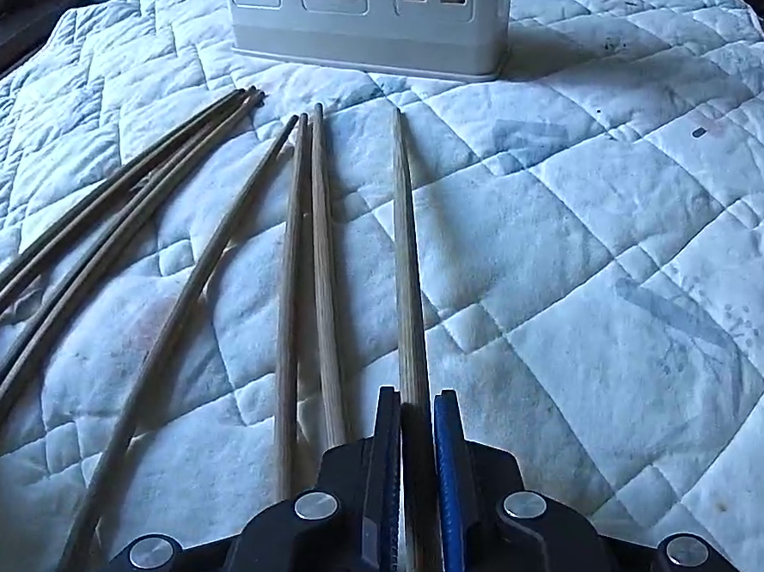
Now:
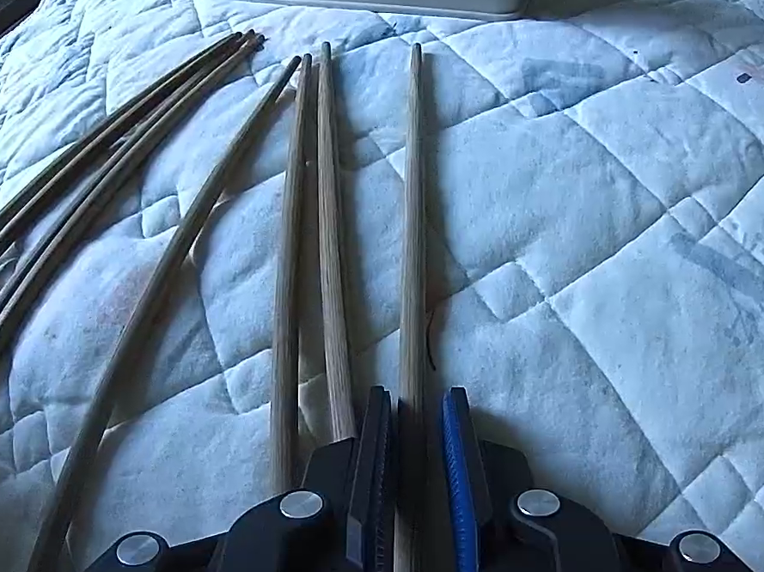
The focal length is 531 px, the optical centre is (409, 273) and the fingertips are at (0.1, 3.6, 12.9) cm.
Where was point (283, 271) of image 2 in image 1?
[284, 308]
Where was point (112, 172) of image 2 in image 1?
[131, 216]
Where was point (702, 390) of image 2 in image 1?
[634, 410]
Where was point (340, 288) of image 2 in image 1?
[333, 323]
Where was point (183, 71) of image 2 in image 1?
[192, 125]
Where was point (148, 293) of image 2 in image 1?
[168, 324]
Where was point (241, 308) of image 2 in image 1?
[248, 339]
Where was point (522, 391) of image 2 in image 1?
[480, 409]
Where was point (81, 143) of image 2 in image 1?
[100, 187]
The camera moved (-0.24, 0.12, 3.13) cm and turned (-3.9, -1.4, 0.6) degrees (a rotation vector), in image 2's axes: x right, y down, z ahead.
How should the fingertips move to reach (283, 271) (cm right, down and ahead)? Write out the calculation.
Same point in image 1: (284, 308)
Lens distortion: small
Without the rotation = (284, 308) rotated by (3.9, 1.4, -0.6) degrees = (298, 273)
Shift in x = 298 - 283 = 15 px
Pixels from centre = 298 - 409 = -111 px
Depth = (focal length · move right - pixels from centre · move ahead) / shift = (531 · (-0.24) - (-111) · 3.13) / 15 = (-127.44 - (-347.43)) / 15 = 219.99 / 15 = 14.7 cm
Right of the camera = (x - centre x) · depth / focal length = (283 - 409) · 14.7 / 531 = -3.5 cm
Down from the camera = (y - centre y) · depth / focal length = (271 - 273) · 14.7 / 531 = -0.1 cm
From the fingertips = (right, down, depth) - fingertips = (-3.5, -0.1, 14.7) - (0.1, 3.6, 12.9) = (-3.6, -3.7, 1.8) cm
Between the fingers? no
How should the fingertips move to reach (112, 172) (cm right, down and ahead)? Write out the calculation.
Same point in image 1: (131, 216)
Lens distortion: too large to triangulate
Estimated depth ≈ 18.4 cm
Right of the camera ≈ -11.8 cm
Down from the camera ≈ -4.0 cm
From the fingertips = (right, down, depth) - fingertips = (-11.8, -4.0, 18.4) - (0.1, 3.6, 12.9) = (-11.9, -7.6, 5.5) cm
Between the fingers? no
